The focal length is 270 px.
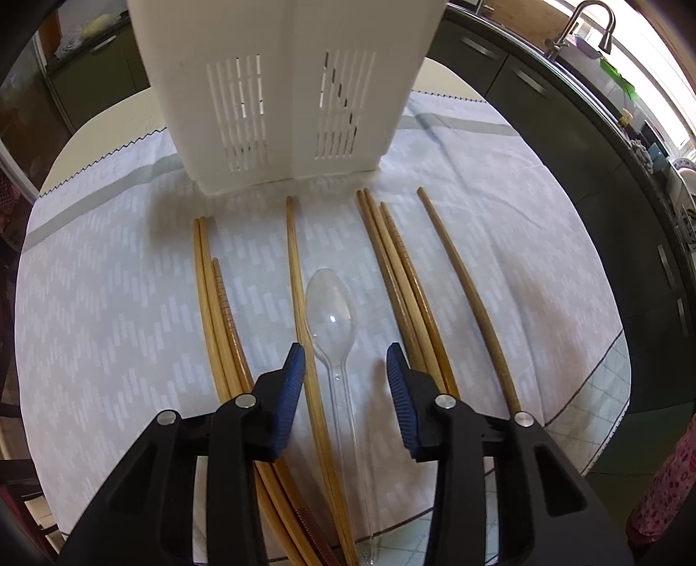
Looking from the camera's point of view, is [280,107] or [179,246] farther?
[179,246]

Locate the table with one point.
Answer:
[108,304]

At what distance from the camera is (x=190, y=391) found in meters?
0.127

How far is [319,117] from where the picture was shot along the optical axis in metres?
0.130

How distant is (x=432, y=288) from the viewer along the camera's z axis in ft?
0.540

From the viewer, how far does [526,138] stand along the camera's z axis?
0.555 meters

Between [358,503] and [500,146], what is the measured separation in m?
0.359

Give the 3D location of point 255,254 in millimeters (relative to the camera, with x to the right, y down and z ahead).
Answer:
(-56, -19, 157)

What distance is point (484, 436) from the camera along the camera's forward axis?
0.063m

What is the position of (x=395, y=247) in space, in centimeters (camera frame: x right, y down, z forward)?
(3.1, -2.4, 16.5)

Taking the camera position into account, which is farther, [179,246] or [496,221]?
[496,221]

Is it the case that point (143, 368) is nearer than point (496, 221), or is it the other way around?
point (143, 368)

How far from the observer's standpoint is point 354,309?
0.490 ft

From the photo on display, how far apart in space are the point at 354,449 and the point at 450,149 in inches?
10.17

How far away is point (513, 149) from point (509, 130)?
0.161ft

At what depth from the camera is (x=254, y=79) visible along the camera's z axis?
0.093m

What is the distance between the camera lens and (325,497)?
0.362 ft

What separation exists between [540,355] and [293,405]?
188mm
